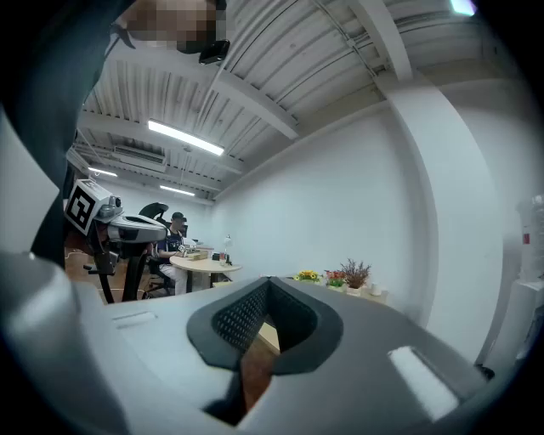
[request] Estimate how far from the lens the spot at (x=297, y=188) is. Say it as you would aloud.
[reply] One hundred seventy-seven centimetres
[request] Estimate how far from the lens the spot at (x=196, y=119) is. Say it as you would aloud.
[reply] One hundred seventy-nine centimetres
[request] Estimate how far from the lens the spot at (x=291, y=215) is. Say it as you would aloud.
[reply] One hundred seventy-nine centimetres
